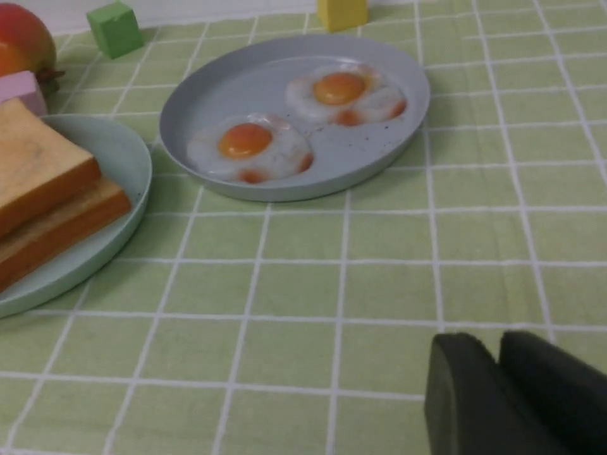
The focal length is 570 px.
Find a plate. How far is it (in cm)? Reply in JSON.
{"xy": [235, 87], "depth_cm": 45.3}
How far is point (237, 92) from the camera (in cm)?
44.7
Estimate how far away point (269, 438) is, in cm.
24.7
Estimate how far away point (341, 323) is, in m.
0.283
